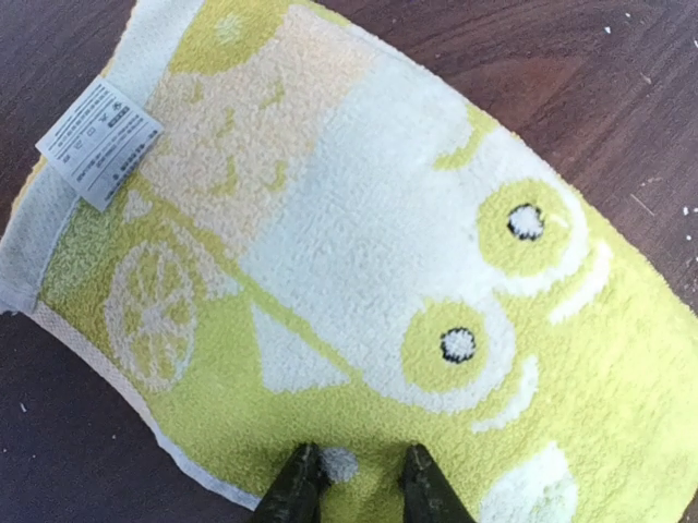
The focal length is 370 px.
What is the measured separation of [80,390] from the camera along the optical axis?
9.8 cm

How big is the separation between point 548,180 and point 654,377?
0.067 meters

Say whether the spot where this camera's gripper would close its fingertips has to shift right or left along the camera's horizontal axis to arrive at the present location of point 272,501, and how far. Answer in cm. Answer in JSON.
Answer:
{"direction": "left", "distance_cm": 1.9}

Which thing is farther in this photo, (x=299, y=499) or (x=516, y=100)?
(x=516, y=100)

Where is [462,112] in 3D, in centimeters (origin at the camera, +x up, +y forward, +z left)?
(4.1, 8.6, -2.7)

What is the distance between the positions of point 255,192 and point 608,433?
0.382ft

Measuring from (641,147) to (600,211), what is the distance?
1.41 inches

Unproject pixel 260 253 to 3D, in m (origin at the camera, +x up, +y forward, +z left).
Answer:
(0.005, 0.087, 0.024)

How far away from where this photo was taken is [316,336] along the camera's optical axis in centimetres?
8.6

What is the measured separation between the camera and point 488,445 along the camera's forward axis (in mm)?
83

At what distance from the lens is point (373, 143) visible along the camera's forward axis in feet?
0.281

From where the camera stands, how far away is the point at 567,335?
3.27 inches

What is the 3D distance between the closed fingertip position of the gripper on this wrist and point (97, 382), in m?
0.090

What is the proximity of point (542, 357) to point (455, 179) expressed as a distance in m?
0.050

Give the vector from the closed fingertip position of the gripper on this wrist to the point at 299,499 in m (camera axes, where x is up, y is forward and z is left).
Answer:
(0.006, -0.027, 0.013)

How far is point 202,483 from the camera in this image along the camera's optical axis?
87 mm

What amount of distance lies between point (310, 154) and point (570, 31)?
4.42 inches

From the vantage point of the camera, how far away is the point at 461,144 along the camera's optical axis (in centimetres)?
8.6

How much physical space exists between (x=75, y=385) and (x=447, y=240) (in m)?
0.129

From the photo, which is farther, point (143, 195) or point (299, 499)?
point (143, 195)

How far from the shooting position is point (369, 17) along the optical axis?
0.334 ft

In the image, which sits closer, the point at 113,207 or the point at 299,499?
the point at 299,499

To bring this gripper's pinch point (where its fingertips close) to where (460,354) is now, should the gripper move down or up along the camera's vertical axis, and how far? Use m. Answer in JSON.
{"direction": "up", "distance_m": 0.033}

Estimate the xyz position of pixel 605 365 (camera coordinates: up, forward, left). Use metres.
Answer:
(-0.025, 0.082, -0.067)

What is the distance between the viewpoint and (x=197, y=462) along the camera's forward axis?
3.40 inches
